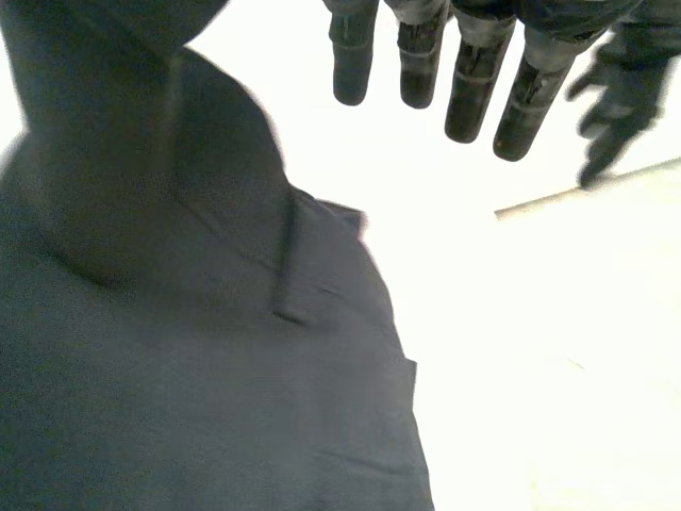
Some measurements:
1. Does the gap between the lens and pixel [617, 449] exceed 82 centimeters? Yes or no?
No.
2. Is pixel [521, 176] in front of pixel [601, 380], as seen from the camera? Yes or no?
No.
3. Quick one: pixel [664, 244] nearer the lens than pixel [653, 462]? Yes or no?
No.
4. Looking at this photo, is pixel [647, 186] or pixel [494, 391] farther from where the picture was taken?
pixel [647, 186]
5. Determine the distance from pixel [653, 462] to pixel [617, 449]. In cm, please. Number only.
4.0
